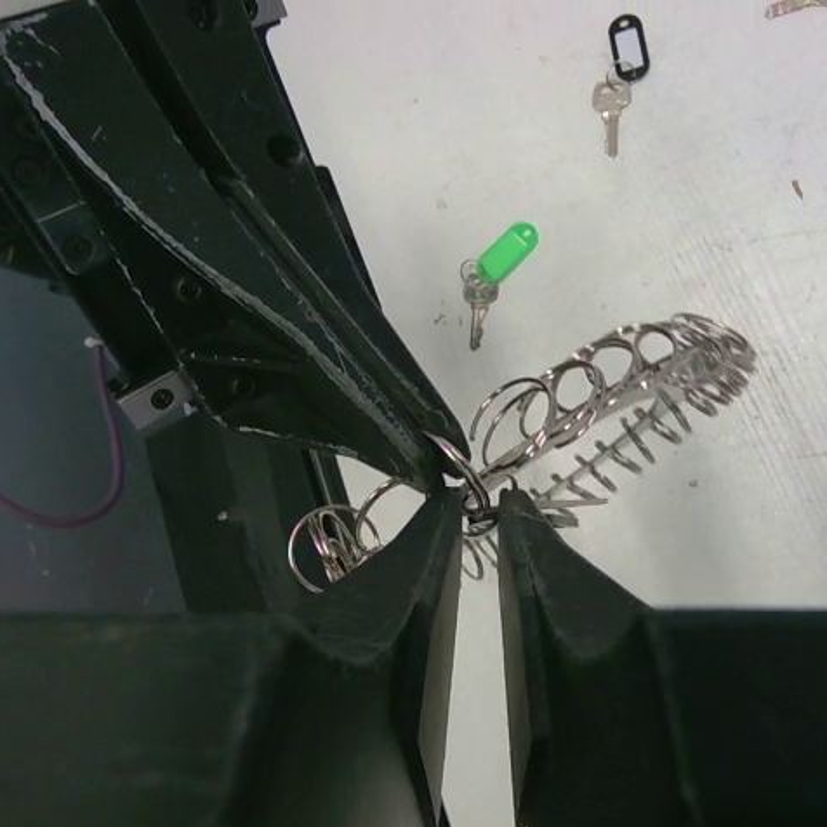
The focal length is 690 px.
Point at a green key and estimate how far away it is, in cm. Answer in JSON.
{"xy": [518, 242], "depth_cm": 45.6}
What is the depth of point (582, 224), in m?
0.45
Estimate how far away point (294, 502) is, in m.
0.50
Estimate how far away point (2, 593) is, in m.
0.59
